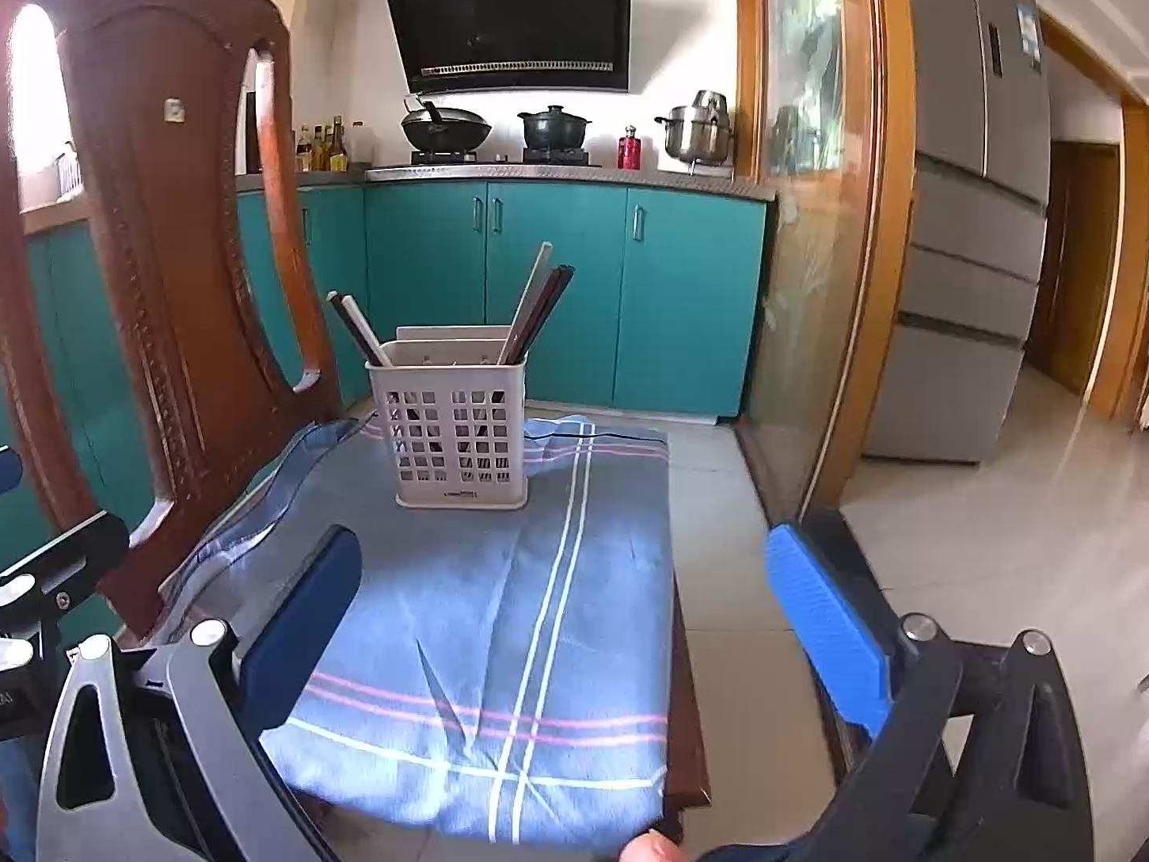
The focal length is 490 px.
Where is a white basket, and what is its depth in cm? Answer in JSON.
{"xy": [453, 408], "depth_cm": 42.5}
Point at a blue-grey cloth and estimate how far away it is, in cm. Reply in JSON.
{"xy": [488, 691], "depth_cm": 27.7}
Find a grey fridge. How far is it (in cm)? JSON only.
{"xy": [959, 233], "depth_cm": 108.4}
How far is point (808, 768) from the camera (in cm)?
54.2
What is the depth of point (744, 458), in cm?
142.2
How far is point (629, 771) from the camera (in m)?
0.22
